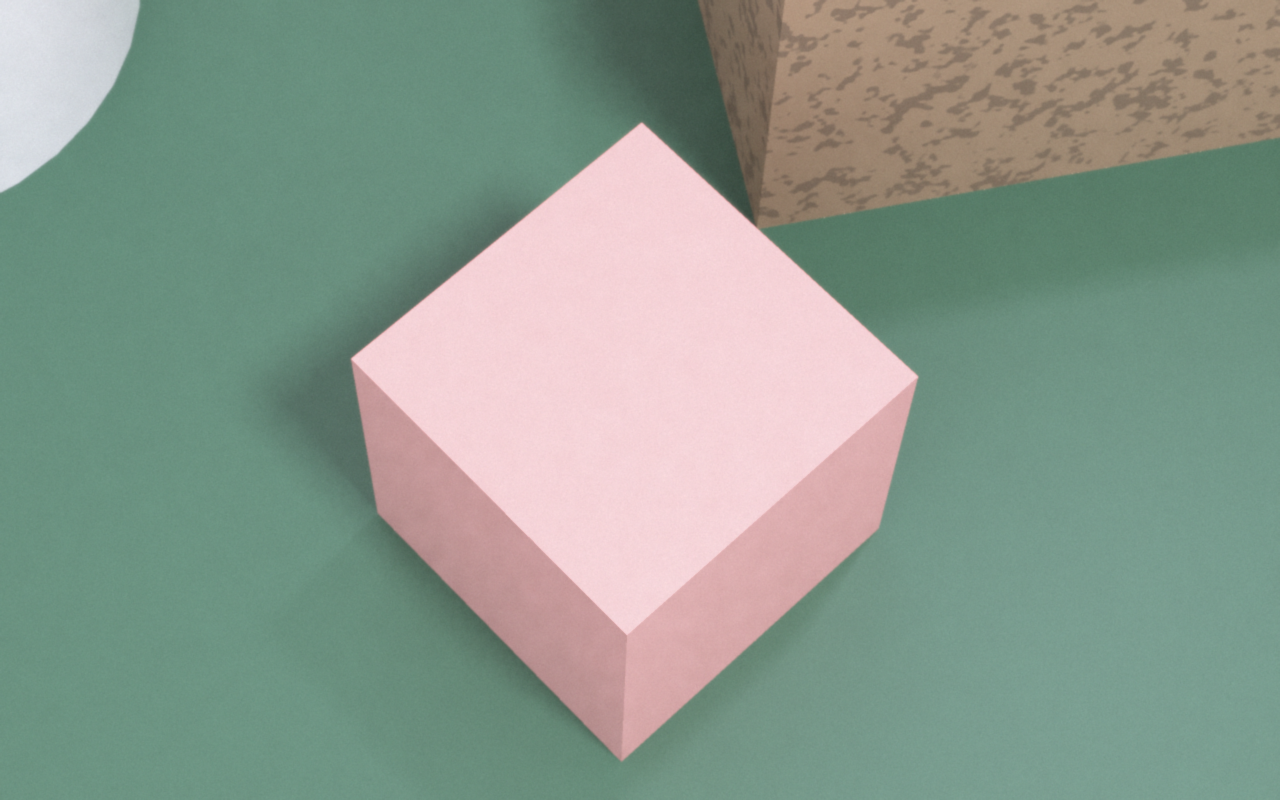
Euclidean the surface at (364, 335)–the cube @ (631, 436): 0.074 metres
the cube @ (631, 436) camera range: 0.340 metres
the surface at (1074, 165) distance to camera: 0.412 metres
